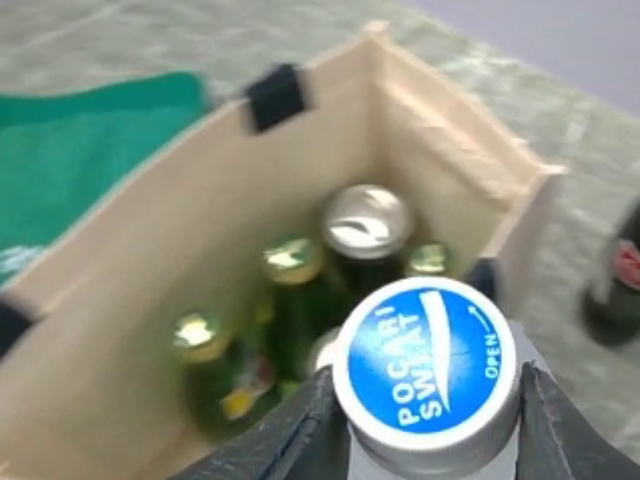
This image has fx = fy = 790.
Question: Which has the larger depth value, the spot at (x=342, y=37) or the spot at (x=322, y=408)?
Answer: The spot at (x=342, y=37)

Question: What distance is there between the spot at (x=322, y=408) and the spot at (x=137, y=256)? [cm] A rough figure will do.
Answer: Approximately 35 cm

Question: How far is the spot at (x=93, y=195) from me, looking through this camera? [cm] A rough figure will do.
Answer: Approximately 66 cm

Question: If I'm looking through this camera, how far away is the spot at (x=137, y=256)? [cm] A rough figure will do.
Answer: Approximately 45 cm

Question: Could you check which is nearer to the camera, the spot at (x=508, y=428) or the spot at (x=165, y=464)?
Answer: The spot at (x=508, y=428)

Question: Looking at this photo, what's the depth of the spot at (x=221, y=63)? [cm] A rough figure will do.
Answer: Approximately 79 cm

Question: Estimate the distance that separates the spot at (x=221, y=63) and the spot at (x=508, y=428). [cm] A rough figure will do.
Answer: Approximately 70 cm

